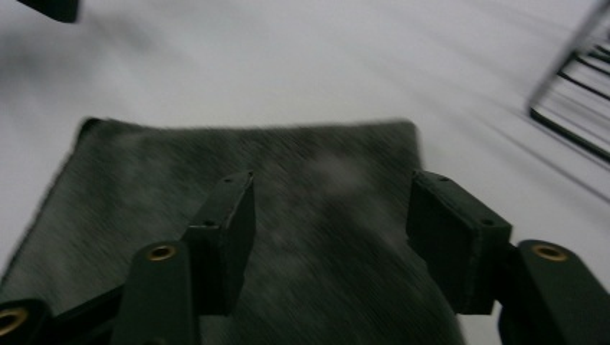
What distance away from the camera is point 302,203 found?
158 millimetres

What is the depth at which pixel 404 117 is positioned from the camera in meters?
0.206

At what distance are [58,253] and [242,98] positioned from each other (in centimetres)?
14.1

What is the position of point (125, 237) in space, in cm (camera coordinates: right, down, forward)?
(-8.7, 3.2, 15.2)

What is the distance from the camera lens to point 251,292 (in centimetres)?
12.2

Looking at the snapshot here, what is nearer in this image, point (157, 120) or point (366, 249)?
point (366, 249)

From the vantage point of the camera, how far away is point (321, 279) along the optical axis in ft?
0.449

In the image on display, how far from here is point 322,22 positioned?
0.885 ft

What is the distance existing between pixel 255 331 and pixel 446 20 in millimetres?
272

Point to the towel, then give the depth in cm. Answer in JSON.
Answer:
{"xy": [317, 216], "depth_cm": 15.3}

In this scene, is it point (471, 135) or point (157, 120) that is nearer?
point (471, 135)

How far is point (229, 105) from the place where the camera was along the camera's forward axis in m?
0.223

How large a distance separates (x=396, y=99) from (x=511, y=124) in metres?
0.073

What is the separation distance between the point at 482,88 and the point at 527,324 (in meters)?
0.196

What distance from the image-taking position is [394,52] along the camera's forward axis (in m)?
0.242

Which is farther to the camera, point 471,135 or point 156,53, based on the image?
point 156,53

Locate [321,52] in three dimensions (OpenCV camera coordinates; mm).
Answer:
(14, -95, 248)

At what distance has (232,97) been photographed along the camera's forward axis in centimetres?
22.7
